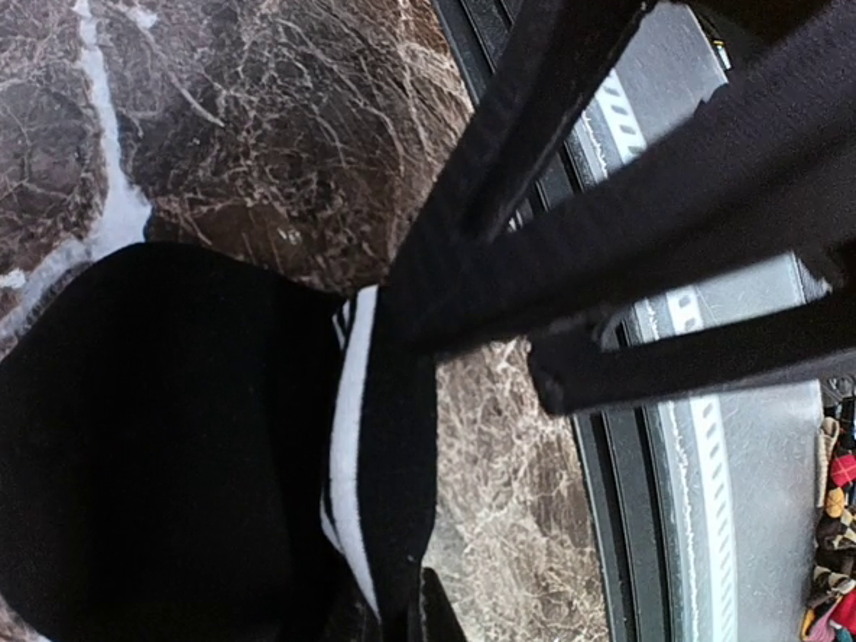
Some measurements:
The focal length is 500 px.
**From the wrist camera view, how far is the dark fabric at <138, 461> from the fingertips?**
6cm

